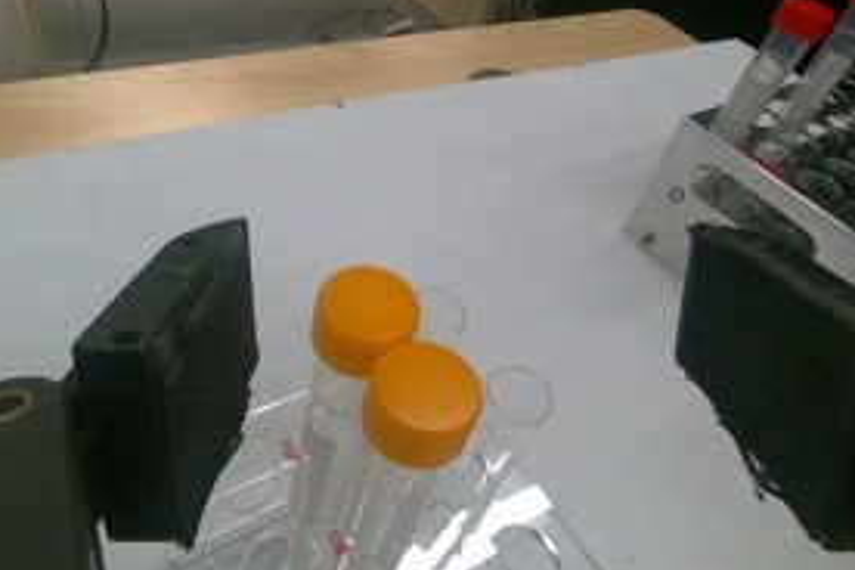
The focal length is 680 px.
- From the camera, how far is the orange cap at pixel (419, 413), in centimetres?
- Relative to the camera, the orange cap at pixel (419, 413) sits at a depth of 11.5 cm.
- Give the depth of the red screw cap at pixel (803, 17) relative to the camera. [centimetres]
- The distance between the lens and the red screw cap at pixel (803, 17) is 27.4 cm.
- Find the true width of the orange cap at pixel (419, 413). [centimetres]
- A grasp on the orange cap at pixel (419, 413) requires a jaw opening of about 2.0 cm.
